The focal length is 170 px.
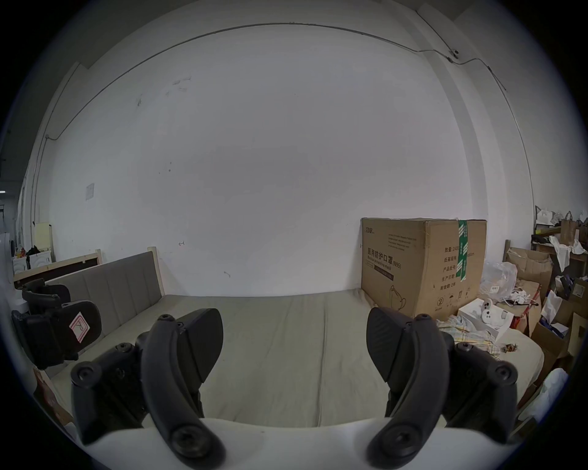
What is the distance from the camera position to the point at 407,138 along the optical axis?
3.498 feet

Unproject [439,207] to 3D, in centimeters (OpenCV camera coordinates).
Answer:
(124.2, -24.0, 113.5)

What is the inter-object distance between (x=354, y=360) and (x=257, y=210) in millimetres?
993

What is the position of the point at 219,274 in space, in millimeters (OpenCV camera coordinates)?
(-525, 276, 1142)

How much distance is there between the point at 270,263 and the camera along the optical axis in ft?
3.796

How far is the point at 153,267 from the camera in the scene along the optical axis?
3.434 feet

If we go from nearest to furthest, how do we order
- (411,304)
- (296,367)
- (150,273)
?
(296,367) → (411,304) → (150,273)

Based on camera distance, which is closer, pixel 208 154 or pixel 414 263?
pixel 414 263

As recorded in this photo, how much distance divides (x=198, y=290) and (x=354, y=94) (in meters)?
1.951

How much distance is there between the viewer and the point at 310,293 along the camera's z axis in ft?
3.898

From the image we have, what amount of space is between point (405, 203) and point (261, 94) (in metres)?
1.379

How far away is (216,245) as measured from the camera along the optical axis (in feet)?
3.686

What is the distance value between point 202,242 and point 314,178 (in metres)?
0.883

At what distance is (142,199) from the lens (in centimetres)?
103.9

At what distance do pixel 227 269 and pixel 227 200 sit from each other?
0.474 meters

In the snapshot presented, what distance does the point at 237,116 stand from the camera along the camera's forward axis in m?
1.038

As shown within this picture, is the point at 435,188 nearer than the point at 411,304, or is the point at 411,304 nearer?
the point at 411,304

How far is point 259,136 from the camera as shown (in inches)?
41.94

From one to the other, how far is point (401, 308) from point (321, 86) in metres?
1.575

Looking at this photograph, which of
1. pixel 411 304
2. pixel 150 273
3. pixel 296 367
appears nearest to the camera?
pixel 296 367

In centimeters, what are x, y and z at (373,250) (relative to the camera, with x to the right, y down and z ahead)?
(49.2, 9.3, 100.2)

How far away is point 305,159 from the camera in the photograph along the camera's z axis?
109.6 cm

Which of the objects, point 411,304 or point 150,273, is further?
point 150,273
